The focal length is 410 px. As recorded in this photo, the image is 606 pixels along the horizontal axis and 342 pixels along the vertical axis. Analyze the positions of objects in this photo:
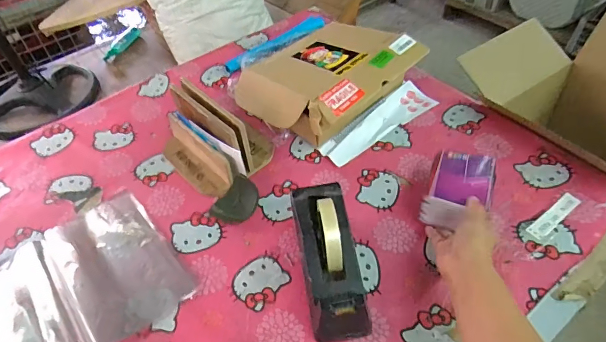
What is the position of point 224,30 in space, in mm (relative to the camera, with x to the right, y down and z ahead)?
(-294, -525, 1532)

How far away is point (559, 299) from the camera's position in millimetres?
559

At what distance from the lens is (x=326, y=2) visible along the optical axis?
1.700m

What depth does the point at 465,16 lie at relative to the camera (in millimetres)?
2156

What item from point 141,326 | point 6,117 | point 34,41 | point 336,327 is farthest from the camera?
point 34,41

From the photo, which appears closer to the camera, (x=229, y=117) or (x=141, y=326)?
(x=141, y=326)

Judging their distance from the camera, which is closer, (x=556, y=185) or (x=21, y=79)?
(x=556, y=185)

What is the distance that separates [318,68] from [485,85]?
0.393 m

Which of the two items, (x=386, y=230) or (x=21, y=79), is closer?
(x=386, y=230)

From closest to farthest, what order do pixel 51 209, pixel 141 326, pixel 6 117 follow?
pixel 141 326, pixel 51 209, pixel 6 117

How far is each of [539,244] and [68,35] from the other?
1.764 m

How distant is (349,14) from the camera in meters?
1.636

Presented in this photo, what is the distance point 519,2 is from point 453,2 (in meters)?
0.352

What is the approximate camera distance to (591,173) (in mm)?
694

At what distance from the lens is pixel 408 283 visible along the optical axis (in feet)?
1.958

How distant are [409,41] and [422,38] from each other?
64.08 inches

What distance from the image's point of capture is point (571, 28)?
5.912 feet

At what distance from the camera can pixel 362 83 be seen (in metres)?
0.735

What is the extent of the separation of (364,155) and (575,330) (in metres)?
0.941

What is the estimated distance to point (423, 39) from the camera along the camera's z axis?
2.297 m

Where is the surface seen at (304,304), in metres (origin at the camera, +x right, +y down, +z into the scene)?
(0.003, 0.191, 0.587)

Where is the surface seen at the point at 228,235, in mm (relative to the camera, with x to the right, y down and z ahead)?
(-123, 107, 674)

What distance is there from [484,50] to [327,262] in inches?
25.00
